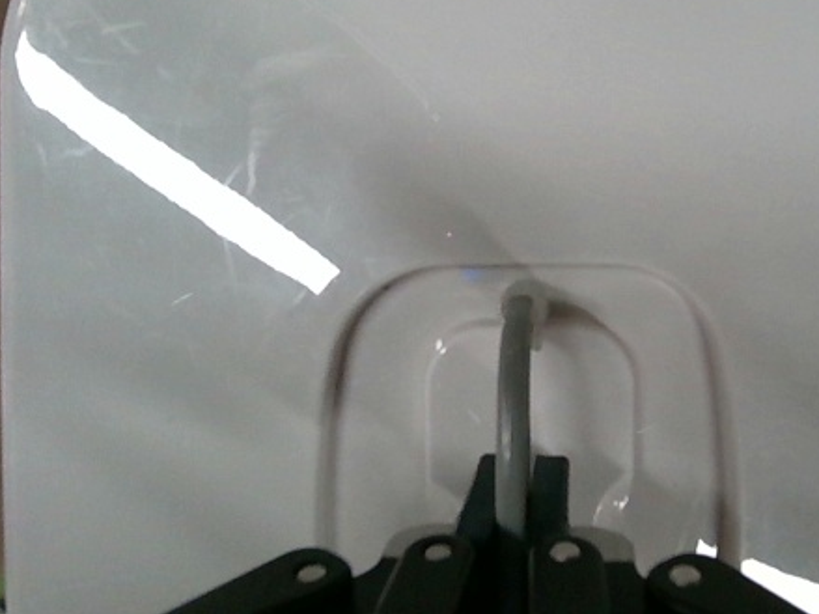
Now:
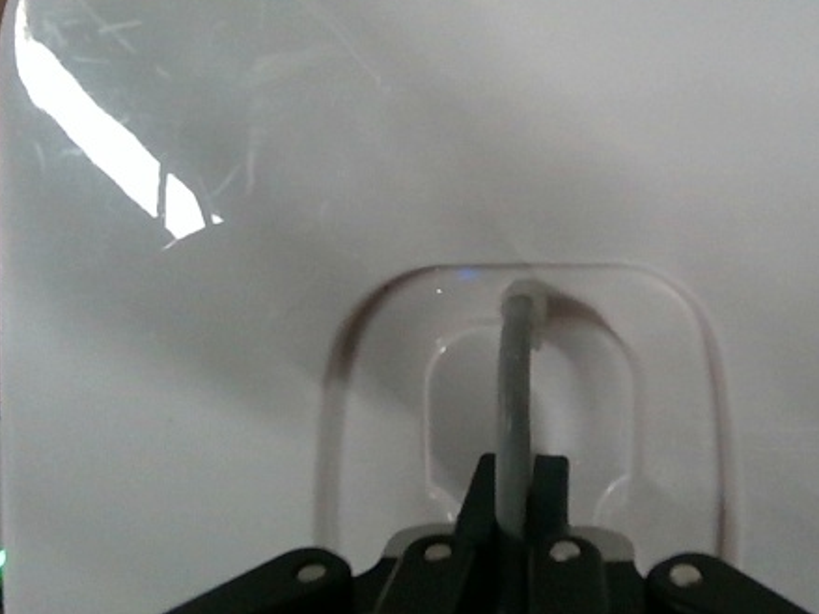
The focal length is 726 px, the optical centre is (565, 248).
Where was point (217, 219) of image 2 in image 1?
hidden
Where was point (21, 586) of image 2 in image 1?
moved
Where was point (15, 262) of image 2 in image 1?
moved
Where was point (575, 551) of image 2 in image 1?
on the gripper
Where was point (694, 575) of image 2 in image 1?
on the gripper
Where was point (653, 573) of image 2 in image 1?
on the gripper
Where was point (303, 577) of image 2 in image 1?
on the gripper
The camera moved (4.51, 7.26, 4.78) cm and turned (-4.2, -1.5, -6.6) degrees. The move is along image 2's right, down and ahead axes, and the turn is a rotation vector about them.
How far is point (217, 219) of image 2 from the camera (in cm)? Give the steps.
In image 1: hidden, so can't triangulate
Estimated depth ≈ 15.8 cm
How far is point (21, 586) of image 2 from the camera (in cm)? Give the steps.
In image 1: it moved, so can't triangulate
Estimated depth ≈ 15.6 cm
